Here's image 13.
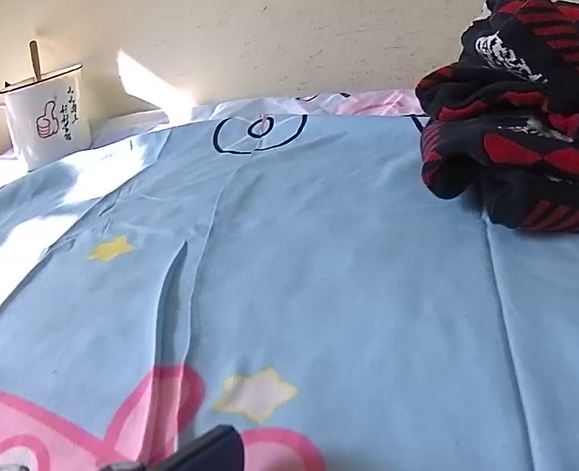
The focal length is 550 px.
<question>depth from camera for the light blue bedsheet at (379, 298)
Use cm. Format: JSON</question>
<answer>{"value_cm": 22}</answer>
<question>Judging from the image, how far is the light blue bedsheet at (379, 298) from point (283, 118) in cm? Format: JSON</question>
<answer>{"value_cm": 25}</answer>
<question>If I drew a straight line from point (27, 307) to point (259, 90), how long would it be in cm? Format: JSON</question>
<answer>{"value_cm": 33}</answer>
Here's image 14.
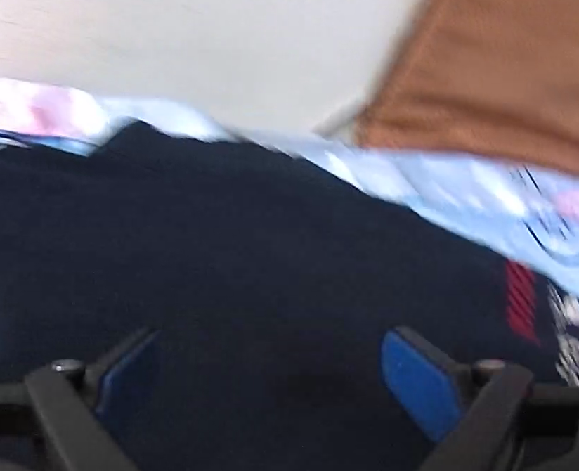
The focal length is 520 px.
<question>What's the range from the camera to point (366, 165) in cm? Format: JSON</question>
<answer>{"value_cm": 38}</answer>
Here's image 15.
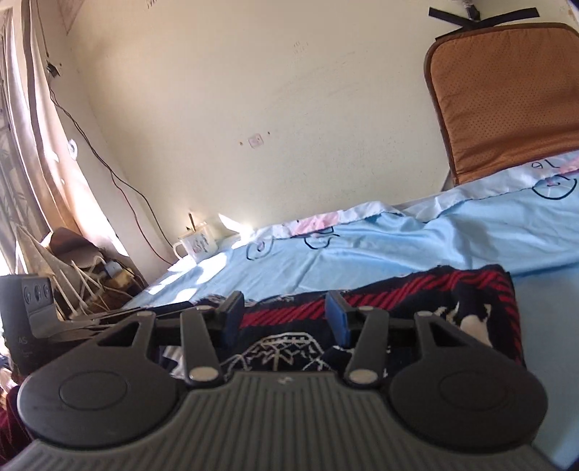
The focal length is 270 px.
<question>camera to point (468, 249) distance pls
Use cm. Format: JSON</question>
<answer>{"value_cm": 22}</answer>
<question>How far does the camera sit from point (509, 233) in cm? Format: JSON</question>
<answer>{"value_cm": 21}</answer>
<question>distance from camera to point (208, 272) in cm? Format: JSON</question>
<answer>{"value_cm": 55}</answer>
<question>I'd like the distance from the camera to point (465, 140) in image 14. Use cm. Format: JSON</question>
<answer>{"value_cm": 45}</answer>
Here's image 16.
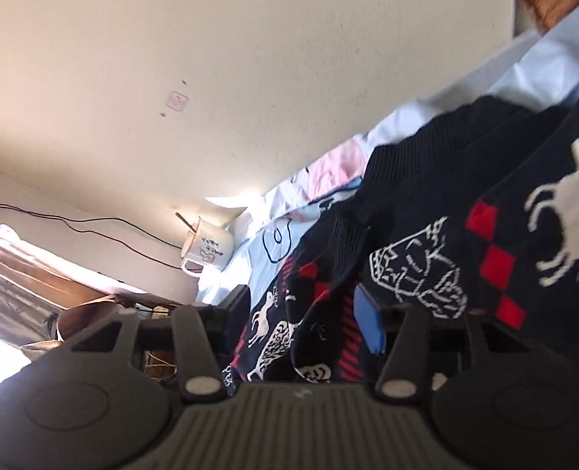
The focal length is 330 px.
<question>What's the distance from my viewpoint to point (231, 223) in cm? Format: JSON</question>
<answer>{"value_cm": 58}</answer>
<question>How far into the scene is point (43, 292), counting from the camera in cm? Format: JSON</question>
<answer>{"value_cm": 90}</answer>
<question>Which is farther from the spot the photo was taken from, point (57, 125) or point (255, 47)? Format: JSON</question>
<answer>{"value": "point (57, 125)"}</answer>
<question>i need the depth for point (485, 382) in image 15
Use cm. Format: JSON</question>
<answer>{"value_cm": 4}</answer>
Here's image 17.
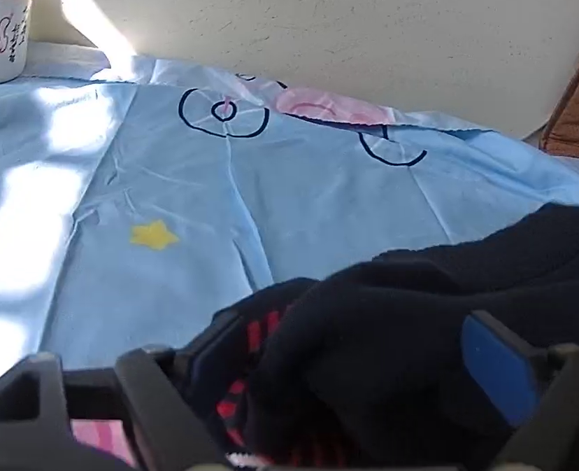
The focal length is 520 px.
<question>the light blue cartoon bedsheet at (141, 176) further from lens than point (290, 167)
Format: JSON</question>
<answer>{"value": false}</answer>
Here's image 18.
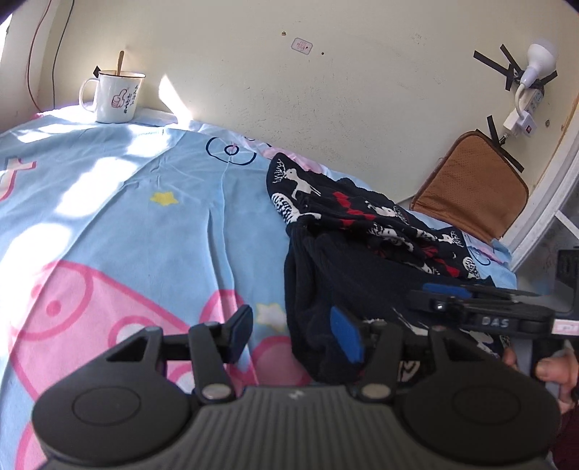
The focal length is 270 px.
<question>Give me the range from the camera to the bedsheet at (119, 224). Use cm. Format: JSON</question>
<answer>{"value_cm": 19}</answer>
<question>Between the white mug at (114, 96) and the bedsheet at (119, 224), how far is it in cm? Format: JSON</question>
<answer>{"value_cm": 29}</answer>
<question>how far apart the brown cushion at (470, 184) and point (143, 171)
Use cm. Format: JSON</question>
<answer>{"value_cm": 63}</answer>
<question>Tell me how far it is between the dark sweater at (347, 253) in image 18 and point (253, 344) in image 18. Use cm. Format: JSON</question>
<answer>{"value_cm": 13}</answer>
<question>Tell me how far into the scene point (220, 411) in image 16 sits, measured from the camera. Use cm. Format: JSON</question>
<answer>{"value_cm": 5}</answer>
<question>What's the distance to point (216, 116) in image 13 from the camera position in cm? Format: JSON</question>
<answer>{"value_cm": 50}</answer>
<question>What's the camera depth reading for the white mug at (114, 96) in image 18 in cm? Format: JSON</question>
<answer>{"value_cm": 30}</answer>
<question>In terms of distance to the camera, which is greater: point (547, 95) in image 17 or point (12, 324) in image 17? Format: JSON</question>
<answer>{"value": "point (547, 95) in image 17"}</answer>
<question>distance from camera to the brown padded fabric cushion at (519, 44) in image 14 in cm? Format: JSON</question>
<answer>{"value_cm": 40}</answer>
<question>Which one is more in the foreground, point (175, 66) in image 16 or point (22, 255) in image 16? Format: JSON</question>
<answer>{"value": "point (175, 66) in image 16"}</answer>
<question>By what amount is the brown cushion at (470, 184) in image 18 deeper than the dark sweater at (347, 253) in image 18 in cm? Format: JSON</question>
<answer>{"value_cm": 27}</answer>
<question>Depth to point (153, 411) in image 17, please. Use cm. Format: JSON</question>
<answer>{"value_cm": 8}</answer>
